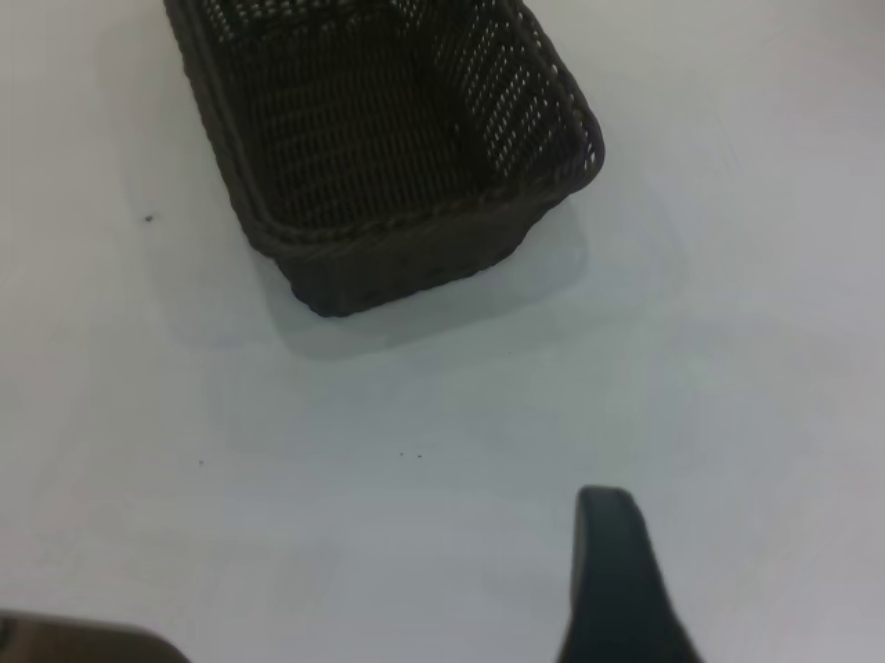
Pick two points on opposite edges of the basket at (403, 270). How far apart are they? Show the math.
Real size ≈ 18.9 cm
Edge pixels: (220, 170), (560, 58)
Apparent size = √((560 - 220)² + (170 - 58)²) = 358 px
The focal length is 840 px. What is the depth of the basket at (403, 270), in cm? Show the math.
Distance from the camera = focal length · real size / apparent size = 840 · 18.9 / 358 = 44.3 cm
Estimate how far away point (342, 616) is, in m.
0.412
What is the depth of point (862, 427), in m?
0.471
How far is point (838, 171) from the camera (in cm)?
56.6
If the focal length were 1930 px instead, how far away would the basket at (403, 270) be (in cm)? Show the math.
Distance from the camera = focal length · real size / apparent size = 1930 · 18.9 / 358 = 101.9 cm
